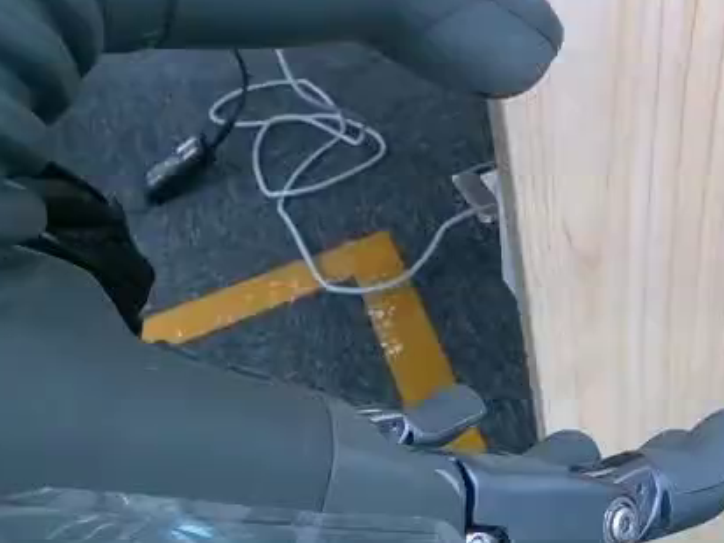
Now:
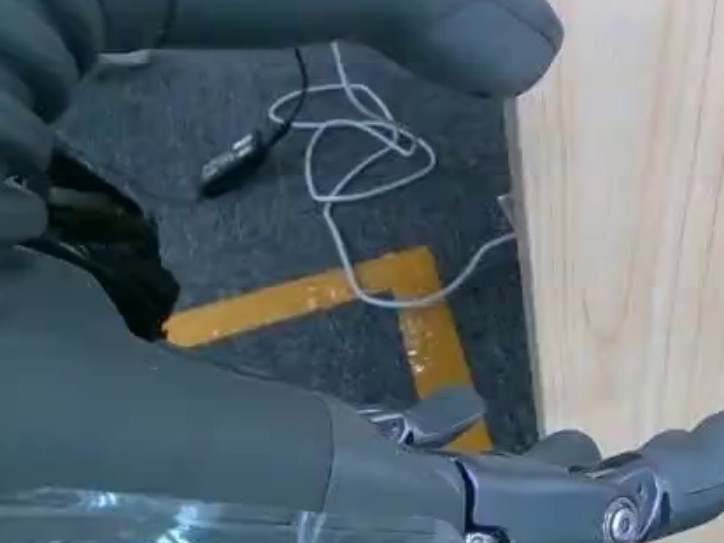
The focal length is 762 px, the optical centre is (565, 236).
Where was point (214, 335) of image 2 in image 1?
[180, 337]
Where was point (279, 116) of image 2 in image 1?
[221, 117]
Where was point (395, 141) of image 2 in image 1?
[342, 131]
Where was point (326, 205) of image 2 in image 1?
[279, 200]
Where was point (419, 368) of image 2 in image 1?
[391, 350]
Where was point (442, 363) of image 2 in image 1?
[414, 344]
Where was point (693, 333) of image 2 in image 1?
[666, 252]
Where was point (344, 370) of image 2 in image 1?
[316, 360]
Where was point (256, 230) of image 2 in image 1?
[210, 231]
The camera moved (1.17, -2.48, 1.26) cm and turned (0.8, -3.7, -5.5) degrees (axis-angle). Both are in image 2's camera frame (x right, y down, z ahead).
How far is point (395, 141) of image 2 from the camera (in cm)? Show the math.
In image 1: (342, 131)
Lens distortion: small
With the camera's turn undone = (342, 131) rotated by (-0.8, 3.7, 5.5) degrees = (405, 125)
Disparity in y = 125 - 141 = -16 px
Pixels from centre = 125 - 236 = -111 px
Depth = (focal length * move down - pixels from centre * move ahead) / disparity = (762 * (-2.48) - (-111) * 1.26) / (-16) = (-1889.76 - (-139.86)) / (-16) = -1749.9 / (-16) = 109.4 cm
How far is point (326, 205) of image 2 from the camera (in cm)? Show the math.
In image 1: (279, 200)
Lens distortion: small
With the camera's turn undone = (279, 200) rotated by (-0.8, 3.7, 5.5) degrees = (338, 187)
Disparity in y = 187 - 205 = -18 px
Pixels from centre = 187 - 236 = -49 px
Depth = (focal length * move down - pixels from centre * move ahead) / disparity = (762 * (-2.48) - (-49) * 1.26) / (-18) = (-1889.76 - (-61.74)) / (-18) = -1828.02 / (-18) = 101.6 cm
